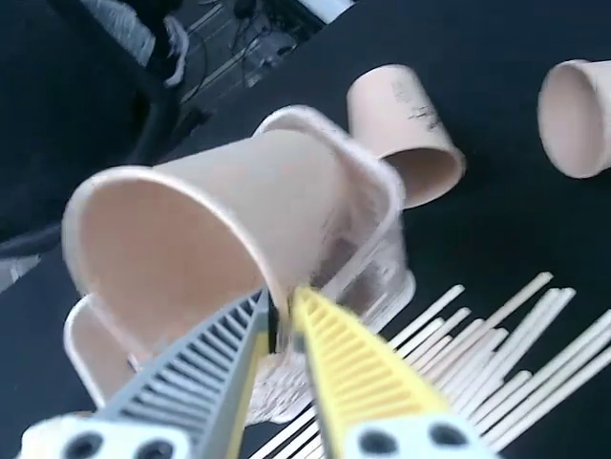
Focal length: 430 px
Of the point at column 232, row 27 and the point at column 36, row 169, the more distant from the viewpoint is the point at column 232, row 27.
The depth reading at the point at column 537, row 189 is 306 millimetres.
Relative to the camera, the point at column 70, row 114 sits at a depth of 677 millimetres.
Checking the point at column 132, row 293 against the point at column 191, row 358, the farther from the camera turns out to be the point at column 132, row 293.
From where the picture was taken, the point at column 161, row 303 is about 173 millimetres away.
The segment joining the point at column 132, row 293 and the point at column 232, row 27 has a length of 1428 millimetres.
